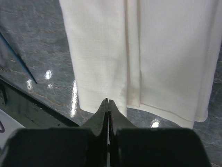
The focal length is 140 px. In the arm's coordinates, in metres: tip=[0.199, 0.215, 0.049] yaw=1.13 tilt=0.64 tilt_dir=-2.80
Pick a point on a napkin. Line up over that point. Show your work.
Napkin: at (138, 52)
Going straight down, the gripper lands at: (118, 92)
Offset right in the picture ≈ 0.020 m
Offset up in the picture ≈ 0.051 m
Picture right, in the arm's axes = (cos(yaw), sin(yaw)) = (cos(1.13), sin(1.13)) = (0.427, 0.904)
Picture up, in the arm's axes = (-sin(yaw), cos(yaw)) = (-0.904, 0.427)
Move = offset right · picture right + offset up · picture up = 0.020 · (0.427, 0.904) + 0.051 · (-0.904, 0.427) = (-0.038, 0.040) m
Goal = tip + move = (0.199, 0.215) + (-0.038, 0.040) = (0.161, 0.255) m
Length of the move = √((-0.038)² + 0.040²) = 0.055 m
Lined up to begin with (within 0.02 m)? 0.055 ≥ 0.02, so no
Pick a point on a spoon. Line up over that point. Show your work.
Spoon: at (17, 57)
Going straight down, the gripper lands at: (118, 92)
Offset right in the picture ≈ -0.220 m
Offset up in the picture ≈ 0.020 m
Picture right, in the arm's axes = (cos(yaw), sin(yaw)) = (cos(1.13), sin(1.13)) = (0.427, 0.904)
Picture up, in the arm's axes = (-sin(yaw), cos(yaw)) = (-0.904, 0.427)
Move = offset right · picture right + offset up · picture up = -0.220 · (0.427, 0.904) + 0.020 · (-0.904, 0.427) = (-0.112, -0.190) m
Goal = tip + move = (0.199, 0.215) + (-0.112, -0.190) = (0.087, 0.025) m
Length of the move = √((-0.112)² + (-0.190)²) = 0.221 m
Lined up to begin with (within 0.02 m)? 0.221 ≥ 0.02, so no
